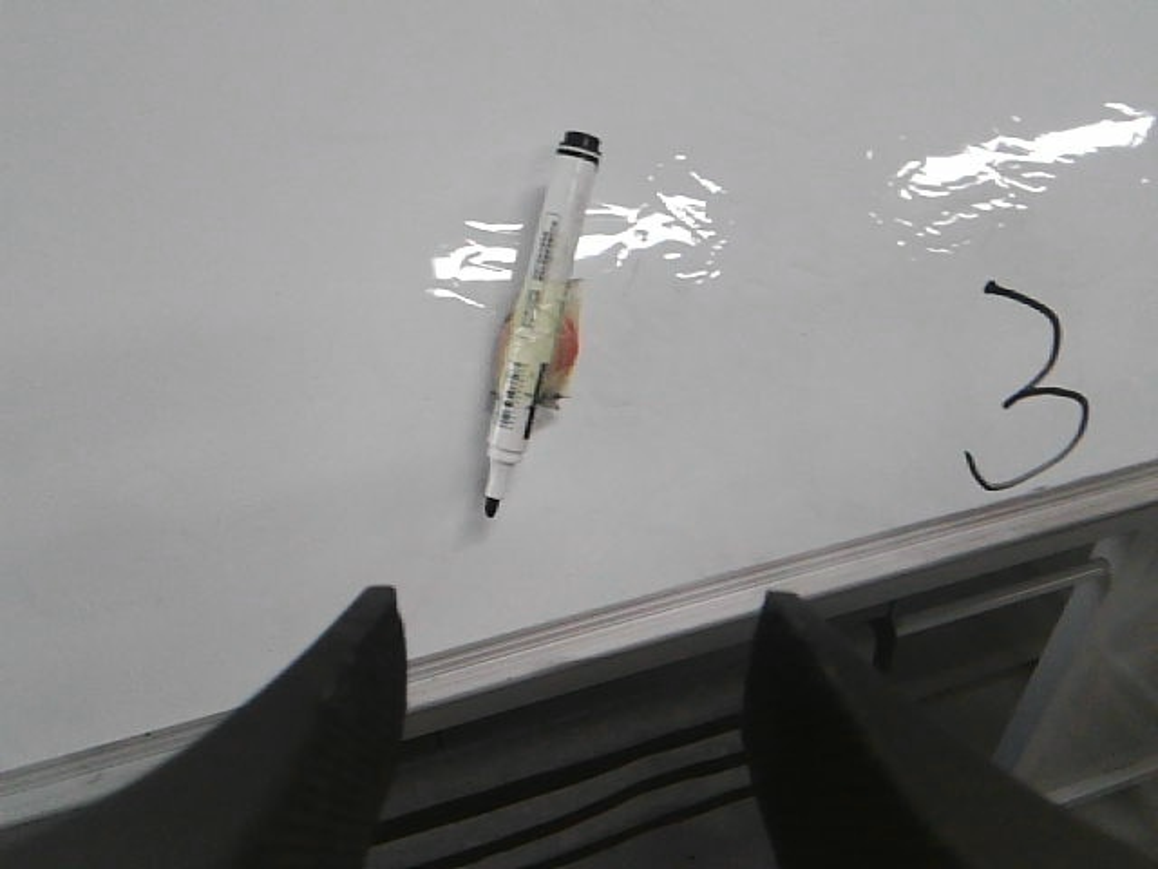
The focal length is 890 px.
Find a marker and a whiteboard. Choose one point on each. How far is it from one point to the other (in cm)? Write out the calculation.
Marker: at (536, 317), depth: about 31.0 cm
Whiteboard: at (272, 203), depth: about 30.7 cm
Offset across the image: about 9.8 cm
Depth offset = 31.0 - 30.7 = 0.3 cm
Distance = sqrt(offset across the image^2 + depth offset^2) = sqrt(9.8^2 + 0.3^2) = 9.8 cm
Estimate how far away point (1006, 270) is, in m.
0.372
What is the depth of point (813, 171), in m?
0.349
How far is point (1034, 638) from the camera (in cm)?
54.3
